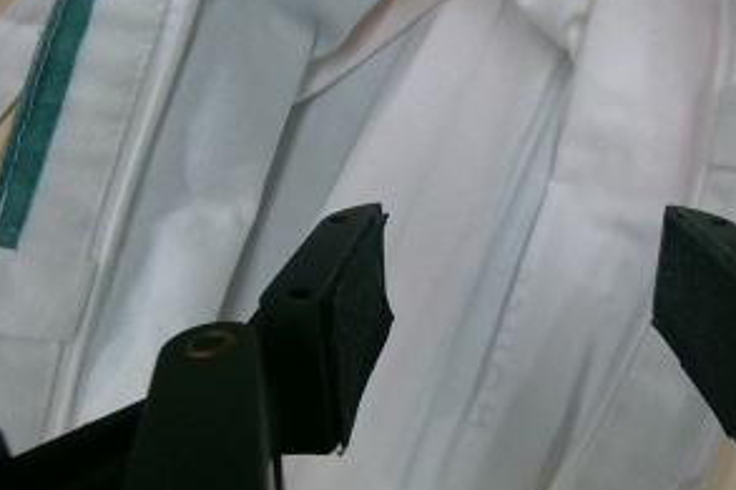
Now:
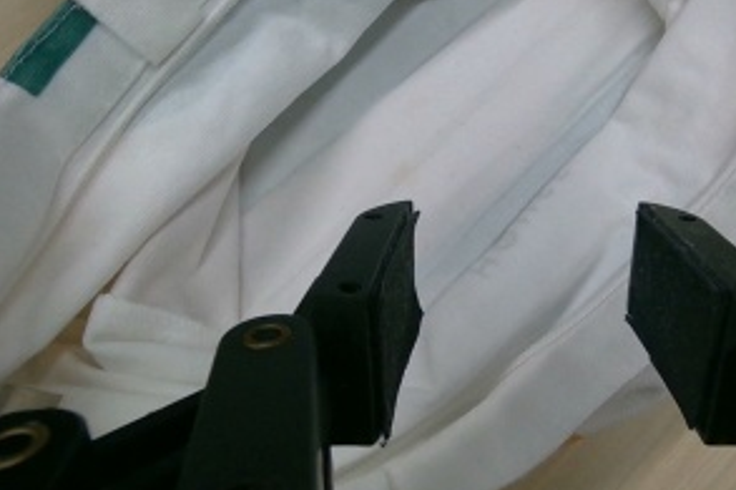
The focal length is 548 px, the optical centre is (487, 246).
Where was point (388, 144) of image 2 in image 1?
hidden
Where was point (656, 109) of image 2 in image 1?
[593, 159]
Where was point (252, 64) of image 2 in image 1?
[168, 281]
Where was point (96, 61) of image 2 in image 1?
[10, 373]
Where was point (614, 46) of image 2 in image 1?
[525, 85]
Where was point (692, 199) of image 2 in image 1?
hidden
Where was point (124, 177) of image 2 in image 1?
hidden
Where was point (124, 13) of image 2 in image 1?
[13, 313]
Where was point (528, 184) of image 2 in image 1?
[493, 274]
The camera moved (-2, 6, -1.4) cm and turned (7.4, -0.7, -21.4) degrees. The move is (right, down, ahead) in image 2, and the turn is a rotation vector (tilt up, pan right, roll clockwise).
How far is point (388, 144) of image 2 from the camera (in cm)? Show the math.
Same point in image 1: hidden, so can't triangulate
Estimated depth ~ 22.4 cm
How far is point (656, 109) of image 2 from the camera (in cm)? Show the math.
Same point in image 1: (593, 159)
Lens distortion: small
Without the rotation = (593, 159) rotated by (-7.4, 0.7, 21.4) degrees = (610, 274)
Disparity in y = 274 - 109 = 165 px
Pixels from centre = 274 - 246 = 28 px
Depth = (focal length * move down - pixels from centre * move ahead) / disparity = (548 * 6 - 28 * (-1.4)) / 165 = (3288 - (-39.2)) / 165 = 3327.2 / 165 = 20.2 cm
